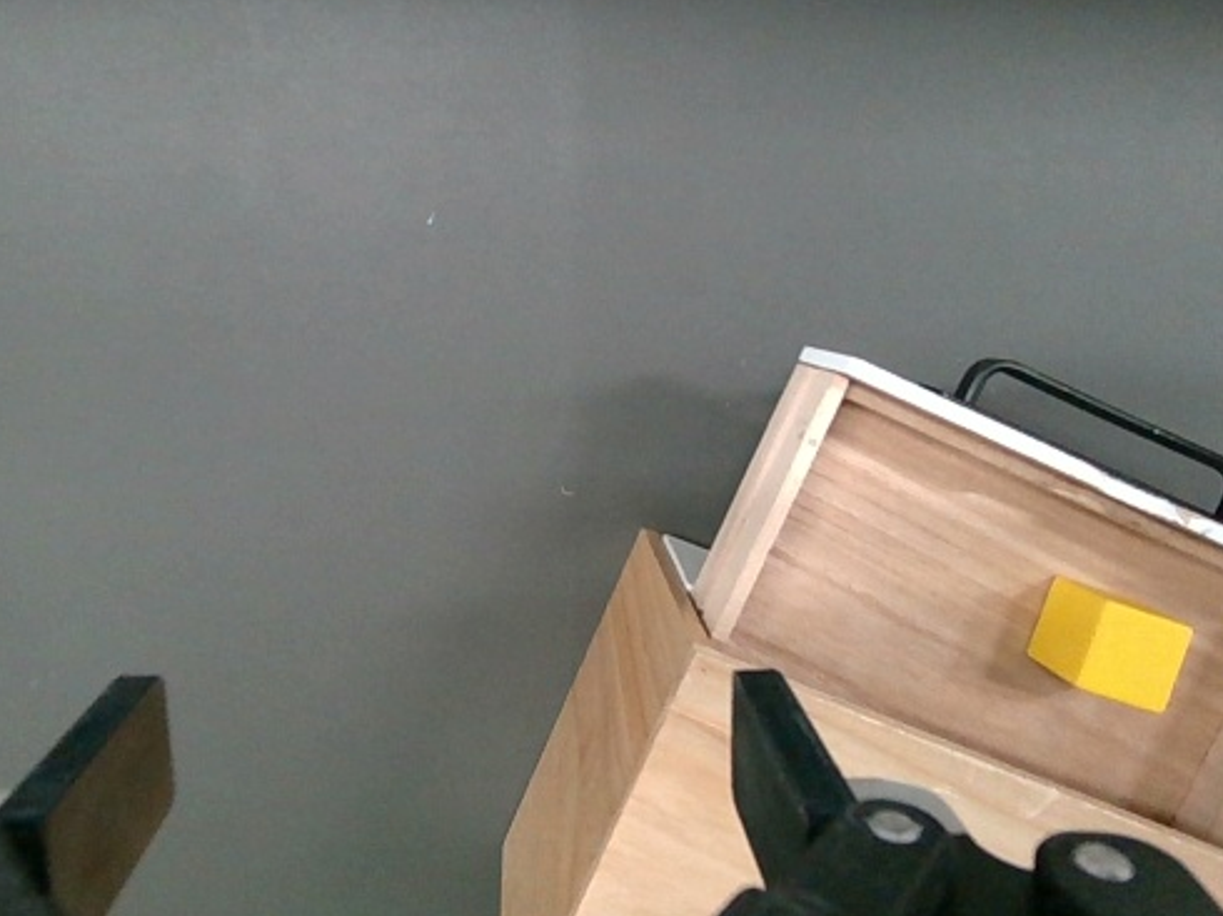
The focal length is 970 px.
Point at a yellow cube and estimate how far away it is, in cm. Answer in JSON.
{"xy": [1114, 647], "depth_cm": 49.7}
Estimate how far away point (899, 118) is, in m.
0.63
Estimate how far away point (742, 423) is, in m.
0.66
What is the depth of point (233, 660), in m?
0.68
